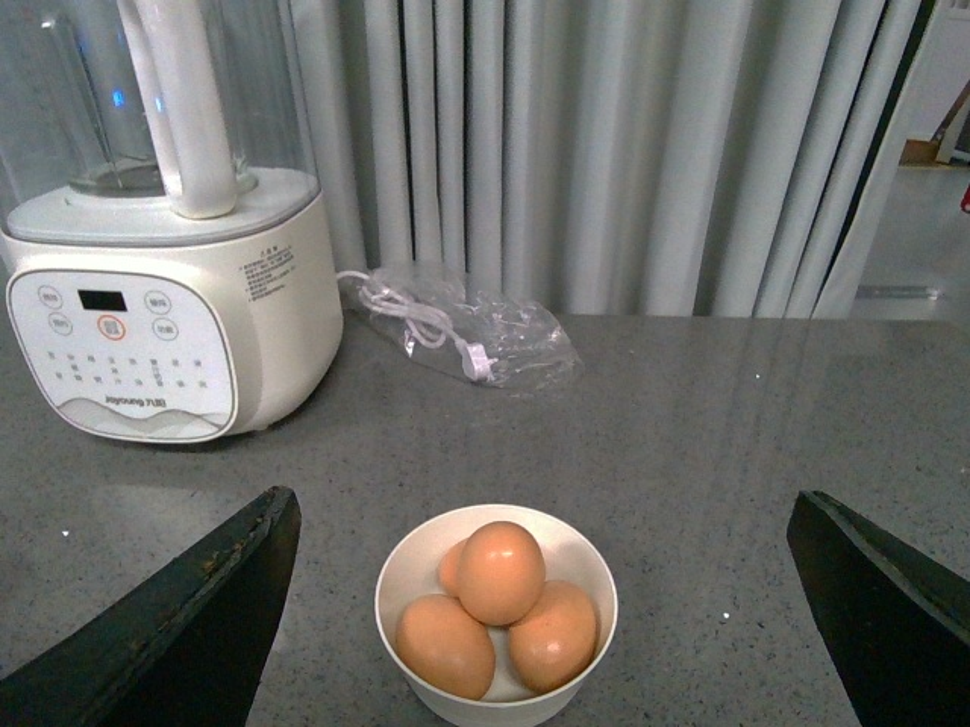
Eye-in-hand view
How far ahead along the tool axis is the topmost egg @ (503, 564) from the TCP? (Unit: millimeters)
It's 118 mm.

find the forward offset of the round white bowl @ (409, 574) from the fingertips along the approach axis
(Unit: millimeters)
Around 149 mm to go.

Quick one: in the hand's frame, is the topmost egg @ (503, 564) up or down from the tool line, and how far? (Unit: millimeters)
Move 144 mm down.

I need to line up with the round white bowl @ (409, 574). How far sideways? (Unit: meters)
Looks like 0.049 m left.

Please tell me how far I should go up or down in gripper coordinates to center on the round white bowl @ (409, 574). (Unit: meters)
The gripper should go 0.186 m down.

